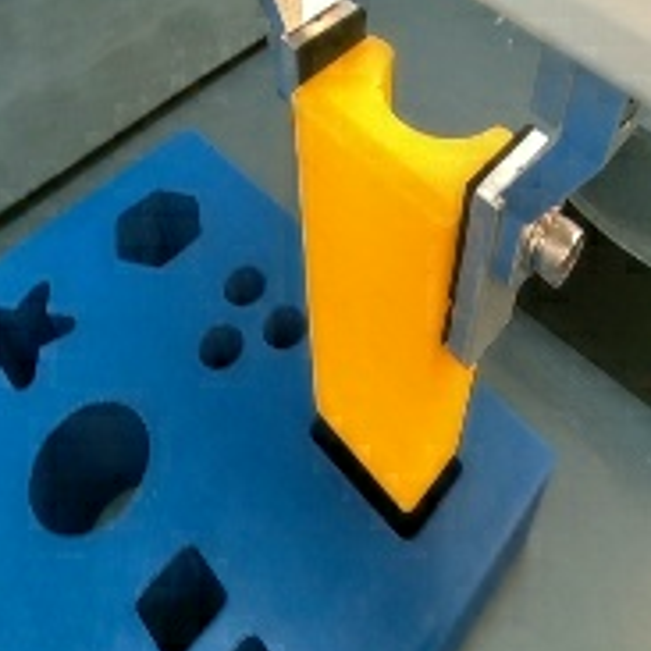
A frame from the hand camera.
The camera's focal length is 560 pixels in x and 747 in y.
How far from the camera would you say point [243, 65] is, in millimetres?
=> 437mm.
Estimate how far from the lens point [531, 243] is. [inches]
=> 4.3in.
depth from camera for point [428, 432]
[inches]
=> 6.3in.
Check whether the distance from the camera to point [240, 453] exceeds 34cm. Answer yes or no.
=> No.
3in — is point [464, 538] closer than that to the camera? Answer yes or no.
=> No.
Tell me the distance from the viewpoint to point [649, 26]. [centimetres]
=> 6.5cm.
